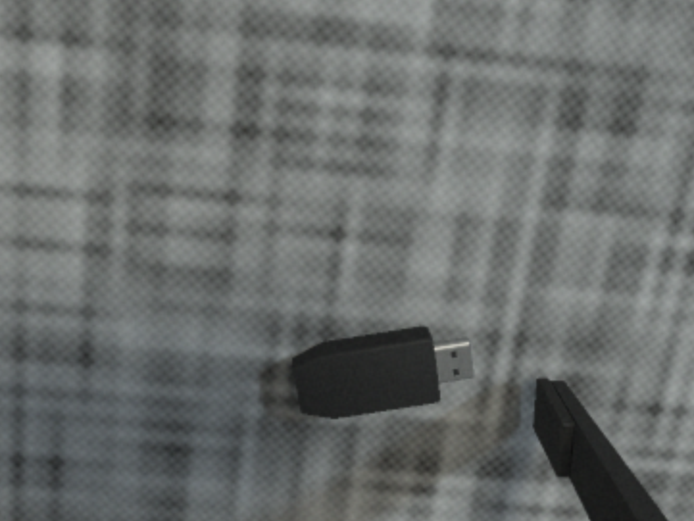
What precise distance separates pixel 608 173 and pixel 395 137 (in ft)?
0.130

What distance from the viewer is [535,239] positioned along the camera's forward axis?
148mm

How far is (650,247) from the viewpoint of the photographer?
5.90 inches

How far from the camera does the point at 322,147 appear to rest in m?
0.139

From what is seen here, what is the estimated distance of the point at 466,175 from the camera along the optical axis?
0.469ft

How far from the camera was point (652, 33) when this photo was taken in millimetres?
137

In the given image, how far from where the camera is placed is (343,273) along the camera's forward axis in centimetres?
14.8

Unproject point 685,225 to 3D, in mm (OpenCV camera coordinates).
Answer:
(63, -7, 149)

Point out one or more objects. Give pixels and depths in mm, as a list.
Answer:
- plug (377, 372): 148 mm

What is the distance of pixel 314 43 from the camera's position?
0.133m

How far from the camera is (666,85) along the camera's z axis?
5.50 inches

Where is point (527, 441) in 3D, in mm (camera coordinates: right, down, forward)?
(36, 36, 162)
